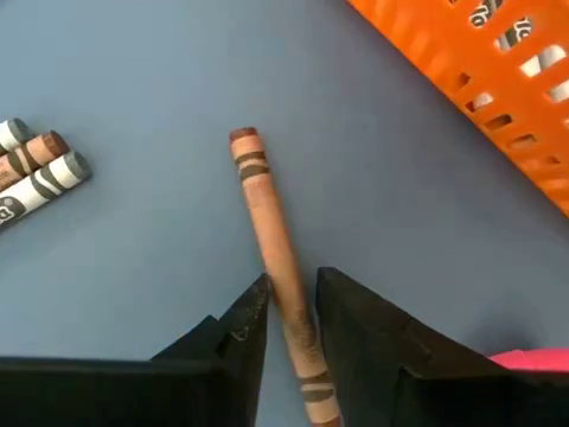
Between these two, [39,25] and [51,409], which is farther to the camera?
[39,25]

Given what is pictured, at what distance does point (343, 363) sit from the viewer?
0.08 metres

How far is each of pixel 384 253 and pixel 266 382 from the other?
47 millimetres

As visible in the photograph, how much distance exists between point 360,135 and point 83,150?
78 mm

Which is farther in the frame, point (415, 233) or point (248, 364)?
point (415, 233)

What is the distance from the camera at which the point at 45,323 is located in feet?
0.33

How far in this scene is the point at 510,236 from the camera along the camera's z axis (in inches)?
4.15

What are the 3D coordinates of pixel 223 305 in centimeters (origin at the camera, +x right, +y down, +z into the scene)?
(-1.7, 2.5, 10.2)

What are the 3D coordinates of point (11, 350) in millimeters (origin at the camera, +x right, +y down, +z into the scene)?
(-77, 38, 100)

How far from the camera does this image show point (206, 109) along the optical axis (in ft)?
0.35

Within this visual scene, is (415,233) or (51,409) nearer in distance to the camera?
(51,409)

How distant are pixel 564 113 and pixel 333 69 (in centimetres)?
5.4

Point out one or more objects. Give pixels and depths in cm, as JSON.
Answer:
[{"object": "pink scrap", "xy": [537, 358], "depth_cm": 9.8}, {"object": "tan crayon", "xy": [264, 206], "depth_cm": 9.9}]

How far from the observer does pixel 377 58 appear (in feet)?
0.36

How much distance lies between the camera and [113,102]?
106 mm

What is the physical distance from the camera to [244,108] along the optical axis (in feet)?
0.35

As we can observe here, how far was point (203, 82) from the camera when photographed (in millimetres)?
107

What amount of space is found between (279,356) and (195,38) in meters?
0.09
